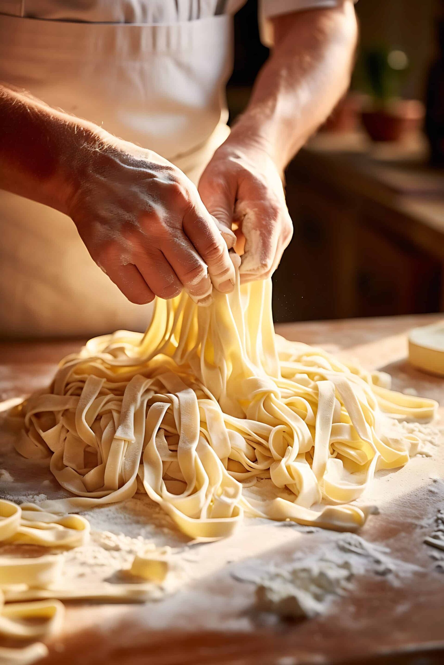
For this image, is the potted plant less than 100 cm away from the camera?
nope
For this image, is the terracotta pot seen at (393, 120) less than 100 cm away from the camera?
nope
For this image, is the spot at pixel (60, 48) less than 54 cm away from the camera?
nope
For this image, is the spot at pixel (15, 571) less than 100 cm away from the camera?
yep
